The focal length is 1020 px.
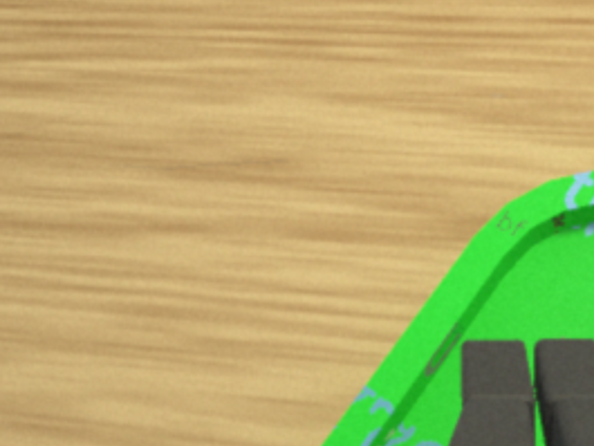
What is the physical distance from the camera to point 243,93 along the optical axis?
0.245 m

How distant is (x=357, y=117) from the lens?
0.233 m

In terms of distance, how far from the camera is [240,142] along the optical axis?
0.239m

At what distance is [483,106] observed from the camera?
226 millimetres

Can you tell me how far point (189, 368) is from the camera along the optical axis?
21.7 cm

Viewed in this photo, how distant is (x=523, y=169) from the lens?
216mm
